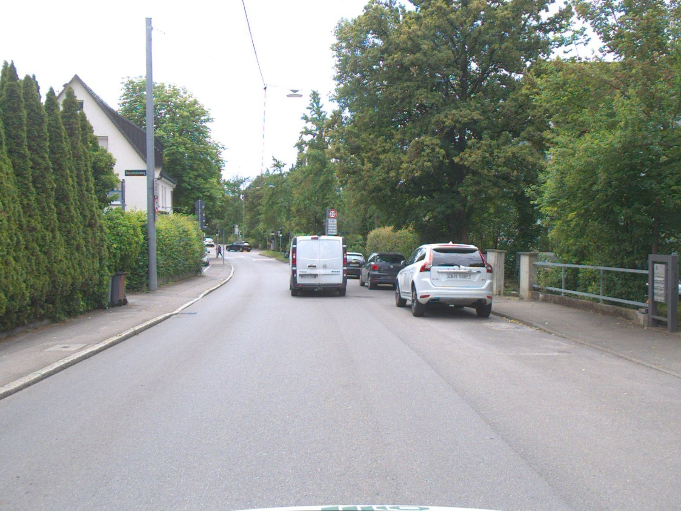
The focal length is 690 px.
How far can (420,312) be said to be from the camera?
53.3 ft

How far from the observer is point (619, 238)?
15.2 metres

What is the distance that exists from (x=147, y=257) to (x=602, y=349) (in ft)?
56.5

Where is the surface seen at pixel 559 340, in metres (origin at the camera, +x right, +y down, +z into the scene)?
(3.81, 1.40, 11.94)

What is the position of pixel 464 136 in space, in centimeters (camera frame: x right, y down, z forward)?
(537, -491, 2980)

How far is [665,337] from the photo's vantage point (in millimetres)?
11598

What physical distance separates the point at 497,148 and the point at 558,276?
854cm

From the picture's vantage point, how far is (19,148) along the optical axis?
41.5 ft

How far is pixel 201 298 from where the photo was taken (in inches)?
900

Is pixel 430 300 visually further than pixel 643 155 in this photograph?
Yes

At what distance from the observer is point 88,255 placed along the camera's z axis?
1585 cm

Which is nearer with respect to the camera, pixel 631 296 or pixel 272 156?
pixel 631 296

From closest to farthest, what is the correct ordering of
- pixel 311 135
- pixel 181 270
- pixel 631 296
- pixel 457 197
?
1. pixel 631 296
2. pixel 457 197
3. pixel 181 270
4. pixel 311 135

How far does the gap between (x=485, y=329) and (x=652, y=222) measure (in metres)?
4.24

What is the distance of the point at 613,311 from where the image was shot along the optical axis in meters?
15.1

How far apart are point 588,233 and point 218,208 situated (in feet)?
156

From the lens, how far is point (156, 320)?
50.2 feet

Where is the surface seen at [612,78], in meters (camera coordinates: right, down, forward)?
(5.41, -3.34, 13.65)

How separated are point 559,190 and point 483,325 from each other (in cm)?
402

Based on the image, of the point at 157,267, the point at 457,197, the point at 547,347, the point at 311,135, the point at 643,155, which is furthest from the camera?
the point at 311,135

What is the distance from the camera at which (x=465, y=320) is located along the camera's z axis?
15.2m

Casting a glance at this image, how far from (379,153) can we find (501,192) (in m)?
5.48

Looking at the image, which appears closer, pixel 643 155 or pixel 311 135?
pixel 643 155
